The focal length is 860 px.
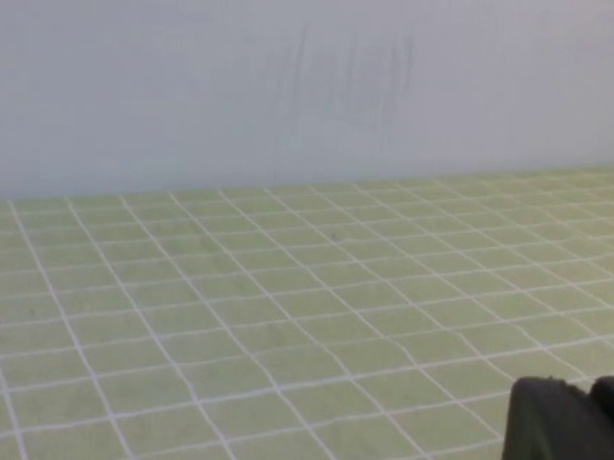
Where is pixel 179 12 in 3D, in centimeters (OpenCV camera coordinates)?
(-10.1, -17.3, 68.4)

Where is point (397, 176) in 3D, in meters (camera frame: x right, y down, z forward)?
(0.086, -0.051, 0.835)

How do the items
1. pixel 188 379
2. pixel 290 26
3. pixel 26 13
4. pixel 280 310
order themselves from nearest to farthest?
pixel 188 379, pixel 280 310, pixel 26 13, pixel 290 26

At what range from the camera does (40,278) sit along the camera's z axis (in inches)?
22.11

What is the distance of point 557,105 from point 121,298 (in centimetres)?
52.2

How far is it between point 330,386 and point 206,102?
13.24 inches

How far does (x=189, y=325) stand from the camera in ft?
1.698

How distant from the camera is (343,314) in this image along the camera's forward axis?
1.809 feet

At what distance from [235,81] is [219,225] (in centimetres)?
13.4

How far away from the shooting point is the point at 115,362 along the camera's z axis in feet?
1.550

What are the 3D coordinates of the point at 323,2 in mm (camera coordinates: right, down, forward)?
(13, -191, 731)

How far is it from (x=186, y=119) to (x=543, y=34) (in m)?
0.353

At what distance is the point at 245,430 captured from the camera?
1.393 ft

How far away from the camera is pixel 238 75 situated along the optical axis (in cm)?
72.8

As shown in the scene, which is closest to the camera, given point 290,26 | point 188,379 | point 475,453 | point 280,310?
point 475,453

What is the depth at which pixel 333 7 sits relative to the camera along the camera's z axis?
73.7cm

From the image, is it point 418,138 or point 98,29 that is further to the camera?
point 418,138

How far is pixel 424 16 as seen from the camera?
30.56 inches

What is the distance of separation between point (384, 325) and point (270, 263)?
0.359 feet

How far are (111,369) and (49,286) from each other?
11.4 cm

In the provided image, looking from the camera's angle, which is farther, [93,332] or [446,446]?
[93,332]

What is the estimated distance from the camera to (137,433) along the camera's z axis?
1.357ft

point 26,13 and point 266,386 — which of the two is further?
point 26,13
